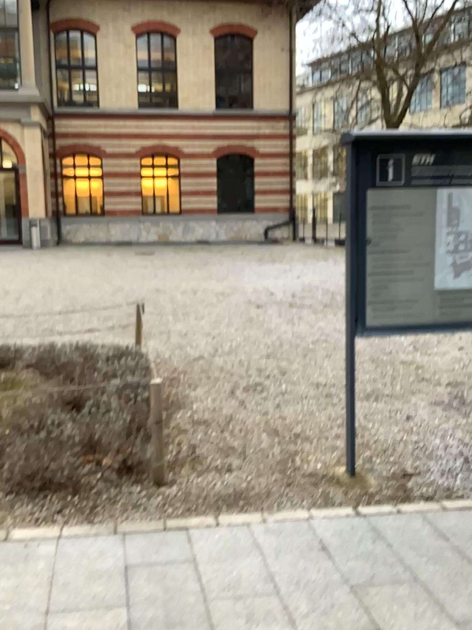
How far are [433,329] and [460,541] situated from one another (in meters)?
1.24

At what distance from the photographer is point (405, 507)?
3522mm

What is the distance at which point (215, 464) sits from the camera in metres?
3.96

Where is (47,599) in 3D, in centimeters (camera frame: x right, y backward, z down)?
(-73, -257, 110)

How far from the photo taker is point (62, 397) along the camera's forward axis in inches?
184

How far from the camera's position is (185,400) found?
4.98 meters

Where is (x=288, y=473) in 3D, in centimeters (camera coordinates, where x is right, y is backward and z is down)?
(31, -387, 92)

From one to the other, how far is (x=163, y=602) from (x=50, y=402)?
230cm

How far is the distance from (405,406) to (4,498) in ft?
9.42

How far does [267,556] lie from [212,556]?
244 mm

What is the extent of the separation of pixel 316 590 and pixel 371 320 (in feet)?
5.28

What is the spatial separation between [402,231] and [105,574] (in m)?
2.40

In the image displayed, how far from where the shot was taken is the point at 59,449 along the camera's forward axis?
3.90 metres

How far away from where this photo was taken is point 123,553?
9.65 ft

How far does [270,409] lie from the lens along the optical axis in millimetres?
4852

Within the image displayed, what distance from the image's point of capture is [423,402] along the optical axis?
4929mm

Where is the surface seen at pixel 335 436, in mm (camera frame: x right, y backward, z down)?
(664, -4443, 815)

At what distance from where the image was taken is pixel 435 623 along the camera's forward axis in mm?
2486
